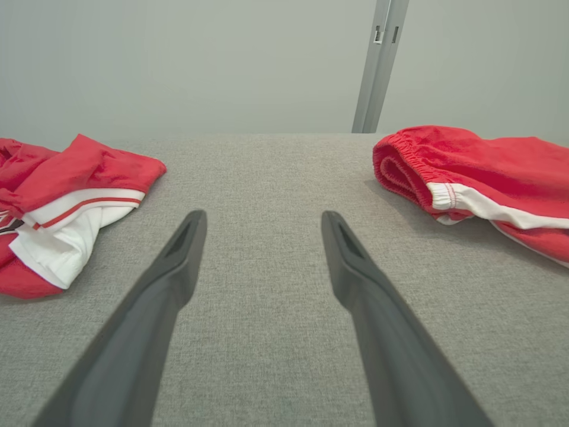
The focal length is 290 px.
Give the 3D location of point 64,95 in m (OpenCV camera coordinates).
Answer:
(-0.525, -0.284, 0.621)

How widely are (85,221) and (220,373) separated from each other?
15.6 cm

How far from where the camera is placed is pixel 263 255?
238 mm

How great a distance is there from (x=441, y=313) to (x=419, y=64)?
2.338 ft

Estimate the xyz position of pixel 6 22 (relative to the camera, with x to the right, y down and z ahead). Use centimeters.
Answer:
(-59.3, -40.8, 51.8)

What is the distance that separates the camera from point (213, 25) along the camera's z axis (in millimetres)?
596

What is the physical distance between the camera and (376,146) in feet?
0.990

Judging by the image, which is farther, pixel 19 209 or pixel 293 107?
pixel 293 107

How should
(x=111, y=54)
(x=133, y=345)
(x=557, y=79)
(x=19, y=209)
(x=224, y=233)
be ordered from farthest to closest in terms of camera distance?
(x=557, y=79), (x=111, y=54), (x=224, y=233), (x=19, y=209), (x=133, y=345)

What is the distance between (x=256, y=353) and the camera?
0.181m

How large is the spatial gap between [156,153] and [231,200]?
0.163 metres

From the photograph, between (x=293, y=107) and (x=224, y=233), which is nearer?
(x=224, y=233)

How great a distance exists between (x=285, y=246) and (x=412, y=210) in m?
0.137

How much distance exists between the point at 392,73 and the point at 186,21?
50.4cm

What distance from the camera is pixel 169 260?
0.255ft

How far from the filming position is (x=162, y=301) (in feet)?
0.225

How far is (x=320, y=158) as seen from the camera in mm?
379

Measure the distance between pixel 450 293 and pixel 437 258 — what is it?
0.108 feet

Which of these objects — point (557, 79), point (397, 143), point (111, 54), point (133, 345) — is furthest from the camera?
point (557, 79)

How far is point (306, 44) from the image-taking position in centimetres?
65.1

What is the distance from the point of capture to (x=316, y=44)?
655 millimetres

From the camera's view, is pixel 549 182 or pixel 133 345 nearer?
pixel 133 345

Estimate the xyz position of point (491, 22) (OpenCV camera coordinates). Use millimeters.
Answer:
(493, -453, 691)
